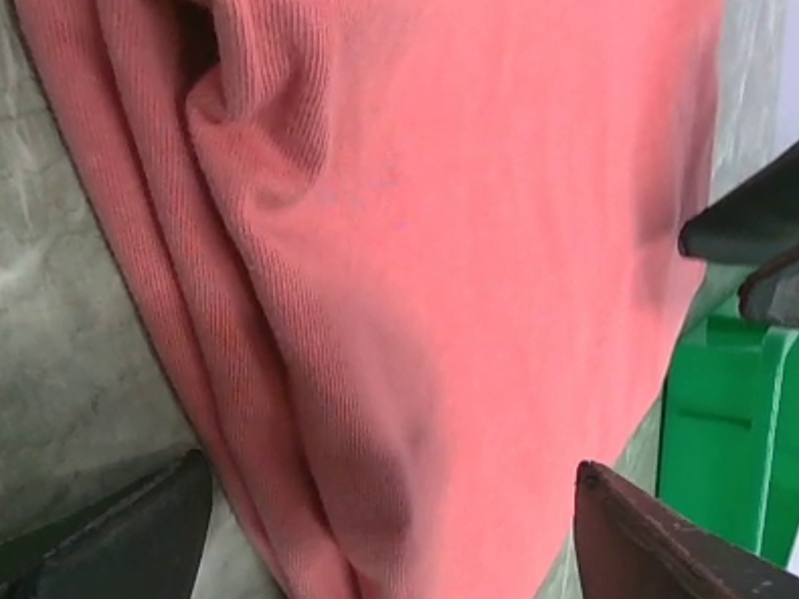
<question>is the claw on the left of the green tray located at (747, 381)? (yes/no)</question>
<answer>yes</answer>
<question>Compared with the cloth located at (387, 134), is the green tray located at (747, 381) further right or left in the photo?</question>
<answer>right</answer>
<question>in the photo, does the cloth located at (387, 134) have to go down or up to get to the green tray located at (747, 381)?</question>
<answer>down</answer>
<question>The cloth located at (387, 134) is the target. Does the green tray located at (747, 381) need to go farther from the camera or closer to it to reach it? Answer with one word.</question>
<answer>closer</answer>
